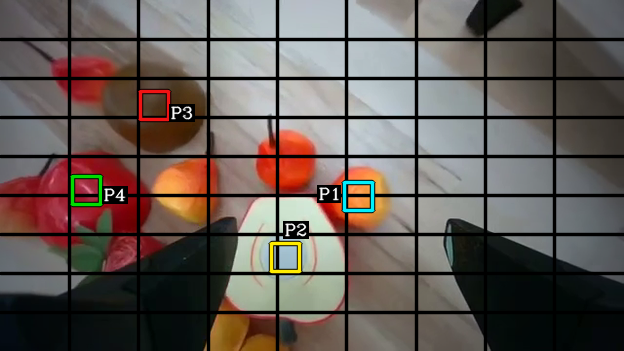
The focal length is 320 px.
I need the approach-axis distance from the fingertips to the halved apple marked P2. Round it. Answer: 2 cm.
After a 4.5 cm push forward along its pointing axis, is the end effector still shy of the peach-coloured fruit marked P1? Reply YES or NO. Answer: NO.
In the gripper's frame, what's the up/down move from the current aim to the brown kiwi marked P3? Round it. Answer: Up: 3 cm.
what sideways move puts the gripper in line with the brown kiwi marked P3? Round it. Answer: Left: 9 cm.
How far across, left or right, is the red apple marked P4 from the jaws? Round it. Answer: Left: 13 cm.
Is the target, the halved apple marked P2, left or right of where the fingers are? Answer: Left.
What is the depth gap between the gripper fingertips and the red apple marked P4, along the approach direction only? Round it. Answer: 5 cm.
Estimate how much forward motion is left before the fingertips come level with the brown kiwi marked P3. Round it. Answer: 6 cm.
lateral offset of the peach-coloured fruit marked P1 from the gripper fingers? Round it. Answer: Right: 1 cm.
